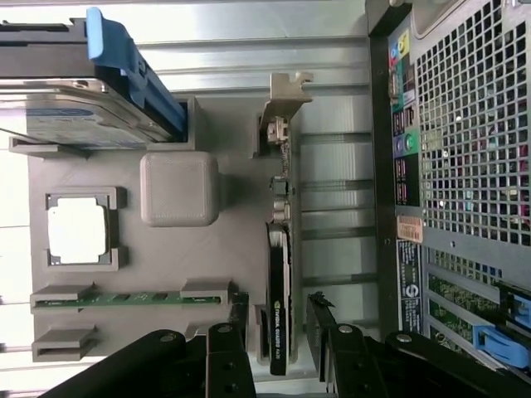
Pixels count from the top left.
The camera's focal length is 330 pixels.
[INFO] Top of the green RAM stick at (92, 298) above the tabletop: 21mm
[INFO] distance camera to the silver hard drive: 150mm
